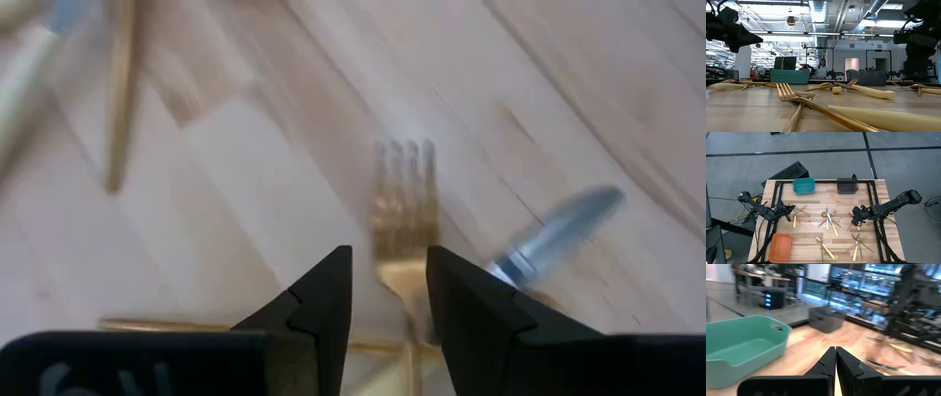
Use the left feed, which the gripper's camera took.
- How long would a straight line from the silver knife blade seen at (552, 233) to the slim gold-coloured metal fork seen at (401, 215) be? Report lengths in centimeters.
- approx. 6.6 centimeters
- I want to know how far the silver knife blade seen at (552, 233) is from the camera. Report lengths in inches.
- approx. 6.1 inches
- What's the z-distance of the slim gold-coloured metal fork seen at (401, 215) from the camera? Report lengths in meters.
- approx. 0.160 meters
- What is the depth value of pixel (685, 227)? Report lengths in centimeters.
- approx. 15.4 centimeters
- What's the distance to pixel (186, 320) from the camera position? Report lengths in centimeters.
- approx. 15.7 centimeters
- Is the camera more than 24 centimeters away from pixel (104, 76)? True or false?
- false
